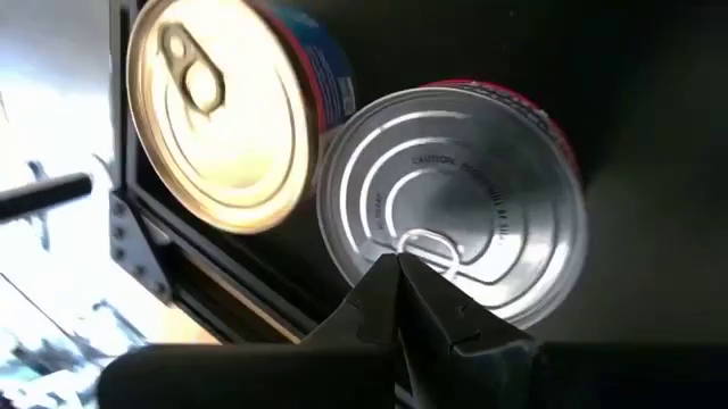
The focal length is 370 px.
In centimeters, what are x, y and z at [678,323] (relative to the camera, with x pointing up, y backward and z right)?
(-4.0, -12.5, 10.8)

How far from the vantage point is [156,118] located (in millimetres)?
141

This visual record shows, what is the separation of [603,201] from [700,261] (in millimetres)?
34

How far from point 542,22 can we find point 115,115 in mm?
207

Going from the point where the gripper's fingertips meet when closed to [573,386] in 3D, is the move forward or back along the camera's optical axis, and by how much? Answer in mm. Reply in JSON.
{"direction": "back", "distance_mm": 75}

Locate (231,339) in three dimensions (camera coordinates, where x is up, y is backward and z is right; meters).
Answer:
(-0.082, -0.230, -0.084)

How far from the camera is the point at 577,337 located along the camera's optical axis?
0.144 m

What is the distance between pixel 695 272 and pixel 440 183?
9.0cm

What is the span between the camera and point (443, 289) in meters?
0.080

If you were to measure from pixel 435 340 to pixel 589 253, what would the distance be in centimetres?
9.2

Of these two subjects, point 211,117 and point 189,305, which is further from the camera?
point 189,305

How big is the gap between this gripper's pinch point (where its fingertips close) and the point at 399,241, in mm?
12

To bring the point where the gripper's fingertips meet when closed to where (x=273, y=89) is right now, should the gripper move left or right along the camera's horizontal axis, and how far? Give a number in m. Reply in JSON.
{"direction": "left", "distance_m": 0.039}

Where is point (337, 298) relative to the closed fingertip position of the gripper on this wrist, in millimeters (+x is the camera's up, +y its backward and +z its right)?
(-29, -84, -25)

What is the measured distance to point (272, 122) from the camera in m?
0.118

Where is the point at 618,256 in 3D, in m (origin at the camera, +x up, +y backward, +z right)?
(-0.017, -0.126, 0.087)

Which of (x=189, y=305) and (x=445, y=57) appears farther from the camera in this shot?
(x=189, y=305)

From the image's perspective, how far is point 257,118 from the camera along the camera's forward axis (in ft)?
0.395

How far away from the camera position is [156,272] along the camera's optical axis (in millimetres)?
232

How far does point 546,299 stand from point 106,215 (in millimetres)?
258

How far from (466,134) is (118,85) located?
7.15 inches

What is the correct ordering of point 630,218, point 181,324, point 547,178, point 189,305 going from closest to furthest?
point 547,178
point 630,218
point 189,305
point 181,324

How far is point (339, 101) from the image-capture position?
0.417 feet

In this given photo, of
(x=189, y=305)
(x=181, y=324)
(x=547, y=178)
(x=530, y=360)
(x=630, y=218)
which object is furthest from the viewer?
(x=181, y=324)

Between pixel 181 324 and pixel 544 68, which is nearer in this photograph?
pixel 544 68

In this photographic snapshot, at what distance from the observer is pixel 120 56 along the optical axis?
17.7cm

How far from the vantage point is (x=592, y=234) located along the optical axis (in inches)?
5.02
